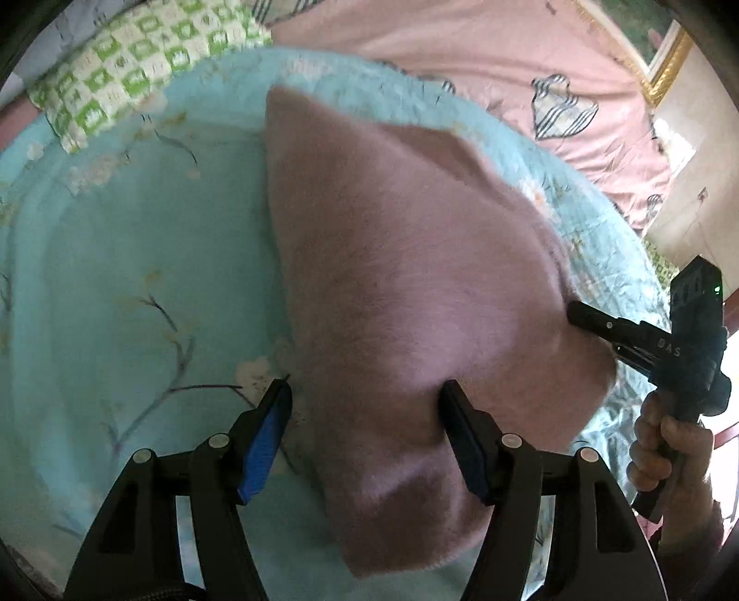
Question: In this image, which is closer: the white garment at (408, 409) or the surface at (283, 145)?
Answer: not found

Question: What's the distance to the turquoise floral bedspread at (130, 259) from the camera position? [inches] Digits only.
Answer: 5.2

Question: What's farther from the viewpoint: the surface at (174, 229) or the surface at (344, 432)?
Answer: surface at (174, 229)

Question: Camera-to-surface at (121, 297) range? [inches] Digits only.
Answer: 4.7

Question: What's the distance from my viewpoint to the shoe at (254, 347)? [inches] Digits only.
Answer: not in frame

